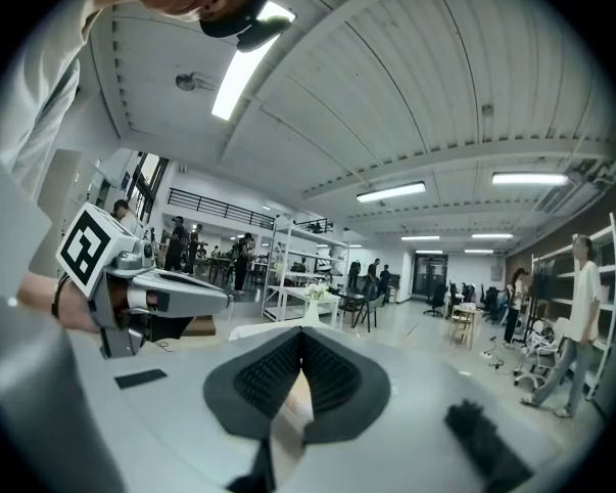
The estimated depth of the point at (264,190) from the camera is 3107 mm.
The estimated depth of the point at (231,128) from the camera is 1708 mm.
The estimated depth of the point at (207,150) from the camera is 2107 mm.
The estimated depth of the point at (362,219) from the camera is 4515 mm.
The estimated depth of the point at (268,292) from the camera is 3383 mm.
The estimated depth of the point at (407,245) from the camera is 5288 mm.
